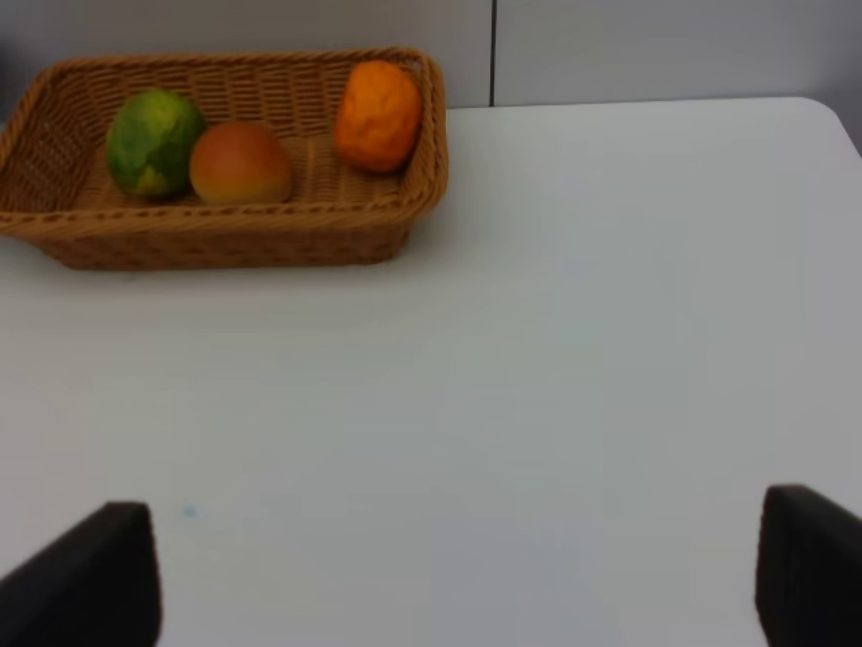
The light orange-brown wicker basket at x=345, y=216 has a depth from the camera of 18.9 in.
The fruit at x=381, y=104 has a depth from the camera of 21.4 in.
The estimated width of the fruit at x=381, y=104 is 2.2 in.
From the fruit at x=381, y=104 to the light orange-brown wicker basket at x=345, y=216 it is 4.2 in.
